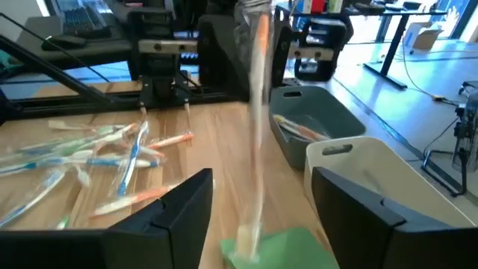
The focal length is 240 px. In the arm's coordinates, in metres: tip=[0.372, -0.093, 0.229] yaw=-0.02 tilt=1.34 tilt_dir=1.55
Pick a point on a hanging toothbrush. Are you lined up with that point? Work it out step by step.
Hanging toothbrush: pixel (258, 105)
Spot straight below the gripper: below the image
Error right in the image ≈ -0.003 m
Error up in the image ≈ 0.050 m
Image right, in the arm's axes = (cos(yaw), sin(yaw)) = (cos(-0.02), sin(-0.02)) = (1.000, -0.020)
Image up, in the arm's axes = (-sin(yaw), cos(yaw)) = (0.020, 1.000)
Move = error right * image right + error up * image up = -0.003 * (1.000, -0.020) + 0.050 * (0.020, 1.000) = (-0.002, 0.050) m
New position = tip + move = (0.372, -0.093) + (-0.002, 0.050) = (0.370, -0.043) m
Distance to move = sqrt((-0.002)^2 + 0.050^2) = 0.050 m
Lined up (within 0.02 m)? 0.050 >= 0.02, so no
